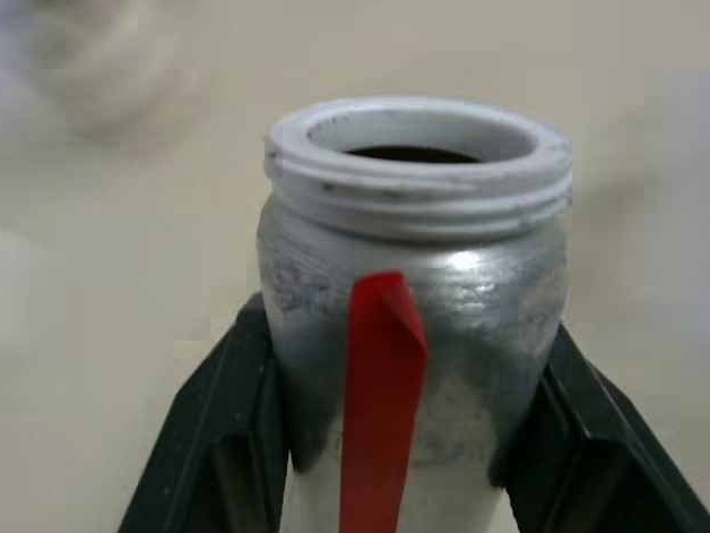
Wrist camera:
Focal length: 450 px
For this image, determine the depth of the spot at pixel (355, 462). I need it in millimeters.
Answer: It's roughly 62 millimeters from the lens.
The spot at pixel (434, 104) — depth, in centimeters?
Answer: Roughly 7.0 centimeters from the viewpoint.
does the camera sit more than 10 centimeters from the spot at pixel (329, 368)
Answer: no
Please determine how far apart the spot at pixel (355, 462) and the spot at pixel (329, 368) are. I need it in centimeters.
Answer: They're about 1.4 centimeters apart.
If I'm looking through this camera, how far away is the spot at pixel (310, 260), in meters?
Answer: Estimated at 0.057 meters.
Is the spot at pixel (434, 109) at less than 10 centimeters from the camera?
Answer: yes
